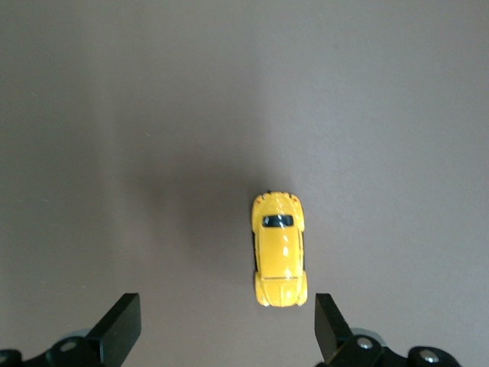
What depth does the camera see the car at (cm)? Leave out the unit. 25.0
Give an estimate of the overall length of the car. (Unit: cm) Leave out the unit. 10.4
the car, width
(Unit: cm) Leave out the unit. 4.3
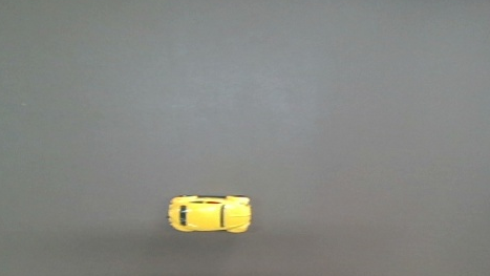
What depth does the camera see the car at (cm)? Leave out the unit. 51.7
